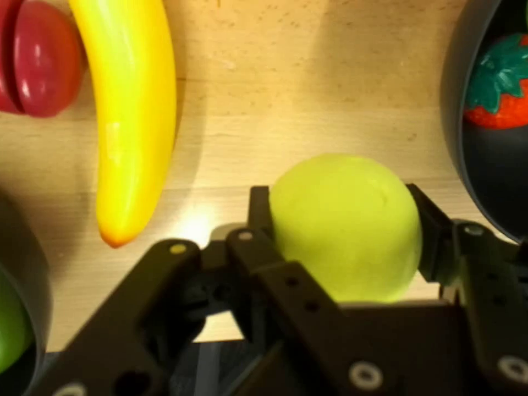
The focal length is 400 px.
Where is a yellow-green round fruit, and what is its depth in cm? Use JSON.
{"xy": [347, 236], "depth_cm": 13.3}
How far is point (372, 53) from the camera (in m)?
0.227
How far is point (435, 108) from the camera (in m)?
0.243
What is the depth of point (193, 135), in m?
0.244
